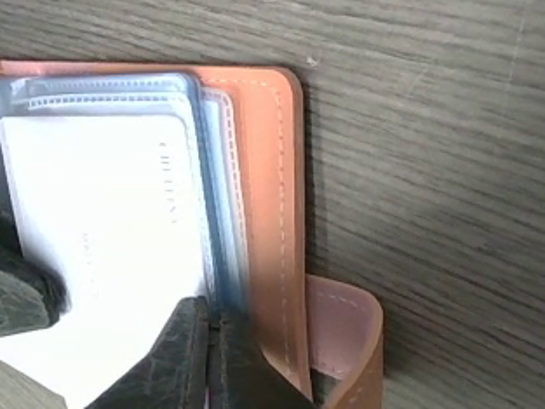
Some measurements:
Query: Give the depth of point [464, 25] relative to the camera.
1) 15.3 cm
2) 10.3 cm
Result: 2
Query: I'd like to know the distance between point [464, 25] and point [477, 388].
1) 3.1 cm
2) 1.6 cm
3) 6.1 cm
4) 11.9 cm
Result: 3
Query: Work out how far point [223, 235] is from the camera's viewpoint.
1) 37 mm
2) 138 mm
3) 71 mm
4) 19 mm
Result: 2
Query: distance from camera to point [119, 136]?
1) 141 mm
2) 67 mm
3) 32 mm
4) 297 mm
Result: 1
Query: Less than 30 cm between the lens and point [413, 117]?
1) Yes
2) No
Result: 1
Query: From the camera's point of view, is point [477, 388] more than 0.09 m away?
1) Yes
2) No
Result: 1
